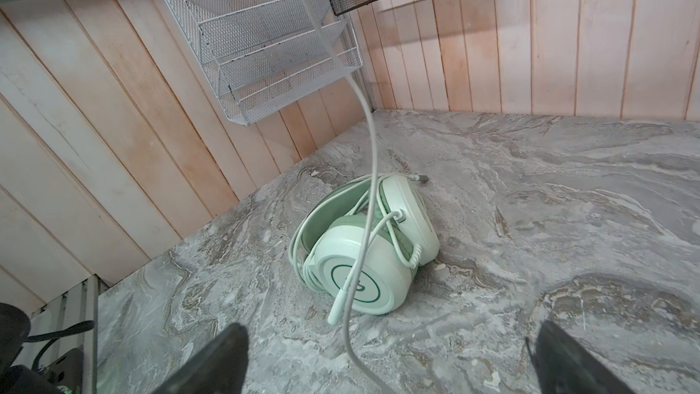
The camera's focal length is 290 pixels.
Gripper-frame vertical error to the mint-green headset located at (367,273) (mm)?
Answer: down 107 millimetres
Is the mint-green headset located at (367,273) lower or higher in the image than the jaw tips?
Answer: higher
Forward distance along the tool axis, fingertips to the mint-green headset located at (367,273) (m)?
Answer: roughly 0.134 metres
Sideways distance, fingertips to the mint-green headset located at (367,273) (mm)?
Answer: left 17 millimetres
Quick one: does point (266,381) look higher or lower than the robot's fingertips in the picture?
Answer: lower
